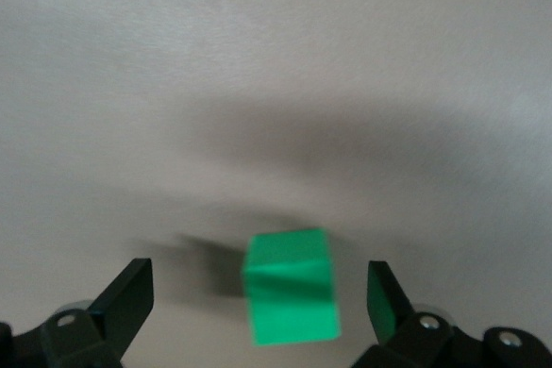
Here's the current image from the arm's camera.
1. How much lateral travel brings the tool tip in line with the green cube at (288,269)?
1.2 centimeters to the right
